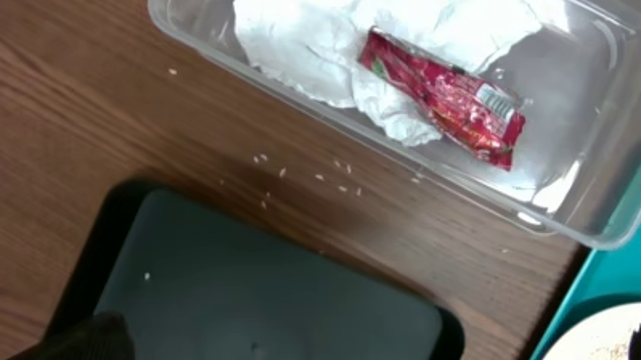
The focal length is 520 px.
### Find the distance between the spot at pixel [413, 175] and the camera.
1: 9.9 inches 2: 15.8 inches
2: 15.8 inches

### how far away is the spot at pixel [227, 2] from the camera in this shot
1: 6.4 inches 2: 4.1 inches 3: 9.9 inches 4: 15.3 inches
4: 15.3 inches

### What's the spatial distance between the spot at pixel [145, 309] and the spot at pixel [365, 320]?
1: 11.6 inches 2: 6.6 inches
2: 6.6 inches

